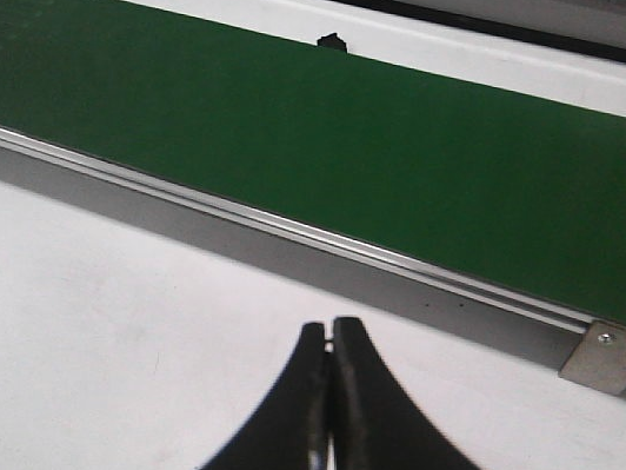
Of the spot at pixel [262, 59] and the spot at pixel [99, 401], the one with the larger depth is the spot at pixel [262, 59].
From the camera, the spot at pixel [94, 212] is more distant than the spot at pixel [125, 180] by 6.5 cm.
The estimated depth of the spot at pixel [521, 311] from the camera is 30.5 cm.
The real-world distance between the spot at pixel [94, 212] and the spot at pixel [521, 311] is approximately 30.4 cm.
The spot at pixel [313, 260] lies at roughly 39.8 cm from the camera.
